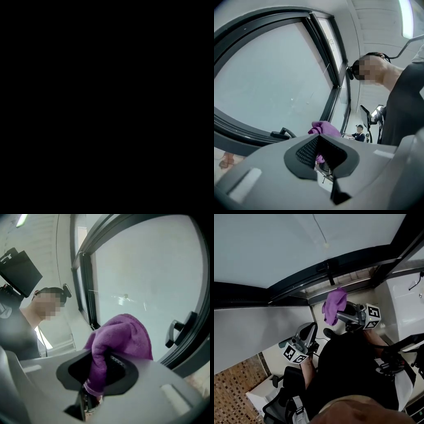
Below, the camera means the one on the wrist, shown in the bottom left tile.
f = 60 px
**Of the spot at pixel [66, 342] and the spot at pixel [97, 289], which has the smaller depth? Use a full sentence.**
Comparing the spot at pixel [66, 342] with the spot at pixel [97, 289], the nearer to the camera is the spot at pixel [97, 289].

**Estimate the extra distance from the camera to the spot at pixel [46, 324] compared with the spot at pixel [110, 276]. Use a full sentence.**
The difference in camera distance, the spot at pixel [46, 324] minus the spot at pixel [110, 276], is 85 centimetres.

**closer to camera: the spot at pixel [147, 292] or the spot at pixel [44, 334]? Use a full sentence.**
Depth-wise, of the spot at pixel [147, 292] and the spot at pixel [44, 334], the nearer is the spot at pixel [147, 292].

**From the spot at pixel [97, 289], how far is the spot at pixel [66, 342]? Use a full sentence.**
The straight-line distance between the spot at pixel [97, 289] and the spot at pixel [66, 342] is 212 centimetres.

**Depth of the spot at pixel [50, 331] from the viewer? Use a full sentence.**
From the lens, the spot at pixel [50, 331] is about 137 centimetres away.

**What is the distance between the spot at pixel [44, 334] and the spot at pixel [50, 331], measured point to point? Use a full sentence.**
The direct distance between the spot at pixel [44, 334] and the spot at pixel [50, 331] works out to 22 centimetres.

